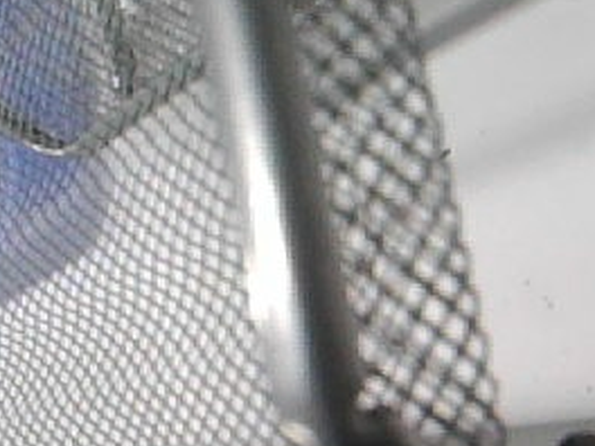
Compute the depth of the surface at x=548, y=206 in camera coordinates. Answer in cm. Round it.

19 centimetres.

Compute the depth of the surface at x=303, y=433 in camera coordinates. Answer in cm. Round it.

8 centimetres.

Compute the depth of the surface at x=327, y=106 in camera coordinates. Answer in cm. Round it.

10 centimetres.

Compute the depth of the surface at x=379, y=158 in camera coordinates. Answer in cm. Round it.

10 centimetres.

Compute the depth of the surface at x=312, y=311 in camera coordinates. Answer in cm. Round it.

8 centimetres.

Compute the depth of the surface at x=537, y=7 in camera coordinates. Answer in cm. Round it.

19 centimetres.

